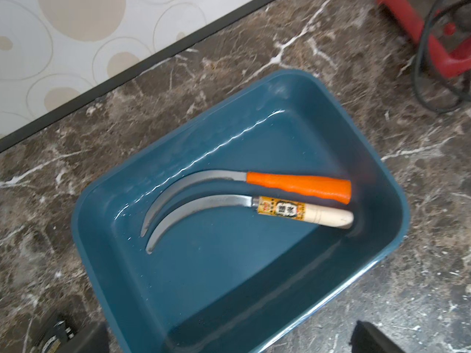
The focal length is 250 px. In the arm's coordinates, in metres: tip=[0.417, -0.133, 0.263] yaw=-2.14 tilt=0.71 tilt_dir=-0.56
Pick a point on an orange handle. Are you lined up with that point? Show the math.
Orange handle: pixel (298, 185)
Going straight down, the gripper lands at: (233, 281)
Offset right in the picture ≈ 0.090 m
Offset up in the picture ≈ 0.119 m
Picture right, in the arm's axes = (cos(yaw), sin(yaw)) = (cos(-2.14), sin(-2.14)) = (-0.539, -0.842)
Picture up, in the arm's axes = (-sin(yaw), cos(yaw)) = (0.842, -0.539)
Move = offset right × picture right + offset up × picture up = 0.090 × (-0.539, -0.842) + 0.119 × (0.842, -0.539) = (0.052, -0.140) m
Target = tip + move = (0.417, -0.133) + (0.052, -0.140) = (0.469, -0.273) m
Distance to move = √(0.052² + (-0.140)²) = 0.149 m
Lined up (within 0.02 m)? 0.149 ≥ 0.02, so no
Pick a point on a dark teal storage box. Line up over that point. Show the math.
Dark teal storage box: pixel (224, 298)
Going straight down, the gripper lands at: (233, 281)
Offset right in the picture ≈ -0.012 m
Offset up in the picture ≈ -0.021 m
Picture right, in the arm's axes = (cos(yaw), sin(yaw)) = (cos(-2.14), sin(-2.14)) = (-0.539, -0.842)
Picture up, in the arm's axes = (-sin(yaw), cos(yaw)) = (0.842, -0.539)
Move = offset right × picture right + offset up × picture up = -0.012 × (-0.539, -0.842) + (-0.021) × (0.842, -0.539) = (-0.011, 0.021) m
Target = tip + move = (0.417, -0.133) + (-0.011, 0.021) = (0.406, -0.112) m
Distance to move = √((-0.011)² + 0.021²) = 0.024 m
Lined up before the move (within 0.02 m)? 0.024 ≥ 0.02, so no
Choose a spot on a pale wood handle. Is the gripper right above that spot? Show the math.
Pale wood handle: pixel (309, 214)
Going straight down, the gripper lands at: (233, 281)
Offset right in the picture ≈ 0.101 m
Offset up in the picture ≈ 0.080 m
Picture right, in the arm's axes = (cos(yaw), sin(yaw)) = (cos(-2.14), sin(-2.14)) = (-0.539, -0.842)
Picture up, in the arm's axes = (-sin(yaw), cos(yaw)) = (0.842, -0.539)
Move = offset right × picture right + offset up × picture up = 0.101 × (-0.539, -0.842) + 0.080 × (0.842, -0.539) = (0.013, -0.128) m
Target = tip + move = (0.417, -0.133) + (0.013, -0.128) = (0.430, -0.261) m
Distance to move = √(0.013² + (-0.128)²) = 0.129 m
Lined up (within 0.02 m)? 0.129 ≥ 0.02, so no
